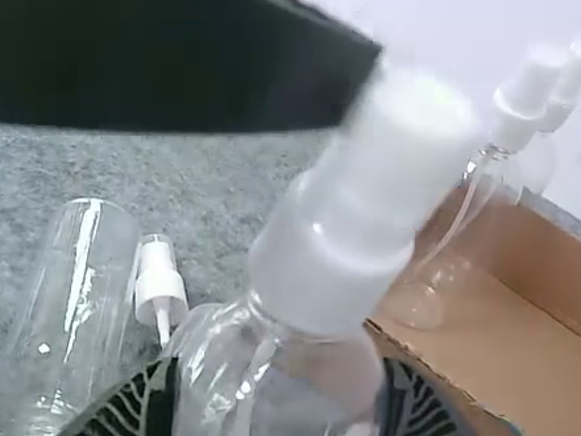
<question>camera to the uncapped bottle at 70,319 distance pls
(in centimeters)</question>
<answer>25.1 centimeters</answer>
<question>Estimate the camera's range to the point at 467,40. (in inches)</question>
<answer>18.9 inches</answer>
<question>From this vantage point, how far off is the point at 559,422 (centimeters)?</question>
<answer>28.2 centimeters</answer>
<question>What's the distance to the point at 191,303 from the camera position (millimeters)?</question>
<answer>275 millimeters</answer>
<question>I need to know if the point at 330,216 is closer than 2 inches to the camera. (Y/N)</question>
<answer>N</answer>
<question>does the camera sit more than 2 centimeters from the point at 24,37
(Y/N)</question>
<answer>Y</answer>
